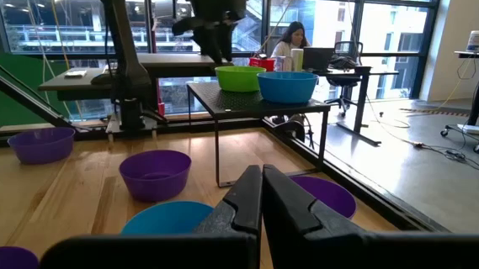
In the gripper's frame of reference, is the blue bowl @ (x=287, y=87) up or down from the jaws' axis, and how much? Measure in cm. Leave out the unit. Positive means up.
-4.3
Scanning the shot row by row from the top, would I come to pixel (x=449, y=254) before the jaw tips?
no
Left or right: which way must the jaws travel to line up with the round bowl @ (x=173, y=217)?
left
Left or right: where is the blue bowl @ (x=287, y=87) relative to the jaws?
right
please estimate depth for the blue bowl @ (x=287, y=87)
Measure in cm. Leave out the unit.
48.7
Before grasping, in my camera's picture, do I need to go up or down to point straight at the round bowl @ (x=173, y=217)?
down
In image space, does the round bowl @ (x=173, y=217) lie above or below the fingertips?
below
